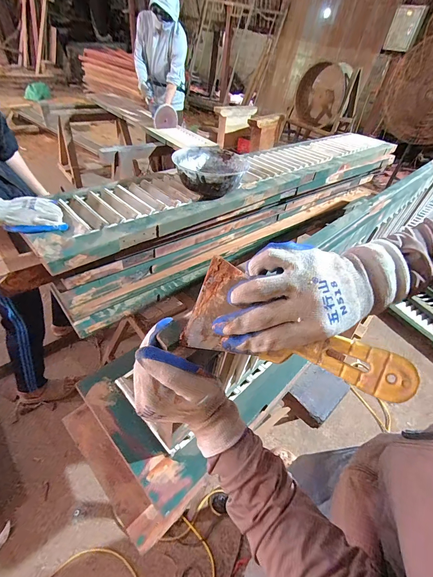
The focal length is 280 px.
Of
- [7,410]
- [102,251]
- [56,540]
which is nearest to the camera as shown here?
[102,251]

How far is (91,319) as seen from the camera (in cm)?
77.5

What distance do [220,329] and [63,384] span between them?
1.307 metres

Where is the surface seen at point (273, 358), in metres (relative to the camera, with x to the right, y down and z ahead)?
(0.053, 0.066, 0.260)

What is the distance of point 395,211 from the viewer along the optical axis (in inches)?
28.43

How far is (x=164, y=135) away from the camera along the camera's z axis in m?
1.814

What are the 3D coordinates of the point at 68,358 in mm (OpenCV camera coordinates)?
(-758, 359, 1431)

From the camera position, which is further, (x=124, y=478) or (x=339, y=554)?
(x=124, y=478)

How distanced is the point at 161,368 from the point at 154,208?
53.0 centimetres

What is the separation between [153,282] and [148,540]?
0.593 m

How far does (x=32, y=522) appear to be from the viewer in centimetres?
99.6

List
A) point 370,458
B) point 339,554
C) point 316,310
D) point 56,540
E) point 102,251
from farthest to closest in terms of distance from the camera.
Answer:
1. point 56,540
2. point 102,251
3. point 370,458
4. point 339,554
5. point 316,310

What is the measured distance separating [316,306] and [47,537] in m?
1.317

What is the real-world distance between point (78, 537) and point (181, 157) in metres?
1.314

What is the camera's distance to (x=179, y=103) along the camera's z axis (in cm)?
221.8

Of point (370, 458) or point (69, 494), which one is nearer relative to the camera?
point (370, 458)

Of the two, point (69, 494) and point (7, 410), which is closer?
point (69, 494)

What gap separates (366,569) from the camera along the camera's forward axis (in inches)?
9.75

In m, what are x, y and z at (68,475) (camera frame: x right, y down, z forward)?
(-0.580, 0.734, 1.095)

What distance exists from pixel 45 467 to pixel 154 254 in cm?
99.2

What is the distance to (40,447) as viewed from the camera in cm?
115.4

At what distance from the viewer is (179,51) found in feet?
6.400

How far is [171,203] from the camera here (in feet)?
2.408
